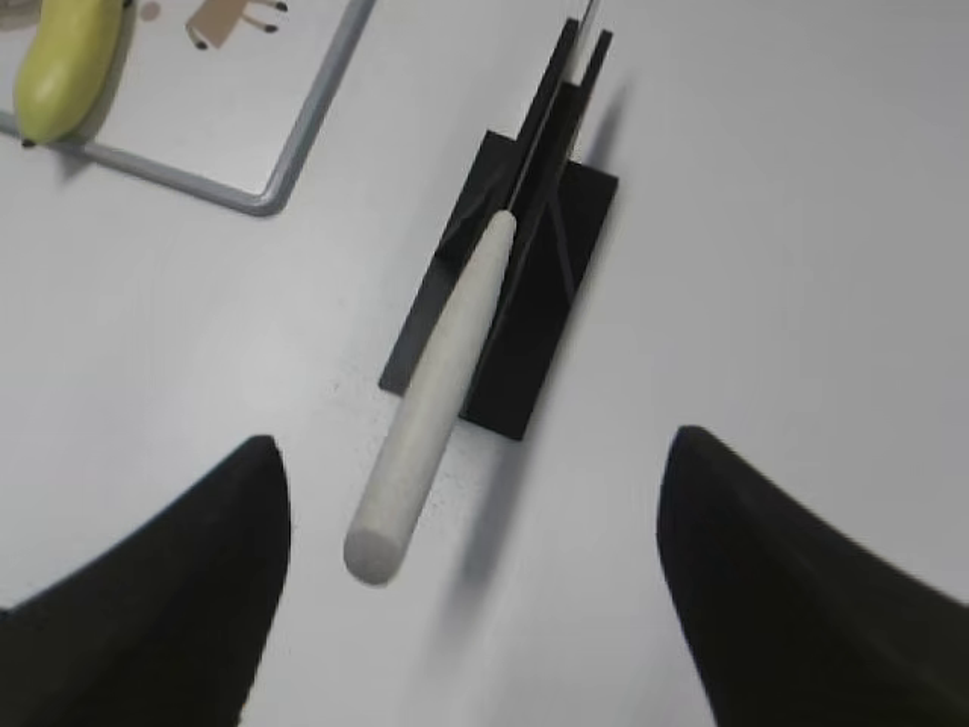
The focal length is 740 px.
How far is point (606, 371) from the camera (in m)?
0.387
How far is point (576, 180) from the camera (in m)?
0.405
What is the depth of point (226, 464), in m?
0.104
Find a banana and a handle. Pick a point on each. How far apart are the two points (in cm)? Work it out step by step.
Banana: pixel (62, 74), depth ≈ 37.3 cm
Handle: pixel (391, 503), depth ≈ 22.1 cm
Offset across the image ≈ 25.7 cm
Depth offset = 37.3 - 22.1 = 15.2 cm
Total distance = √(offset across the image² + depth offset²) = √(25.7² + 15.2²) = 29.9 cm
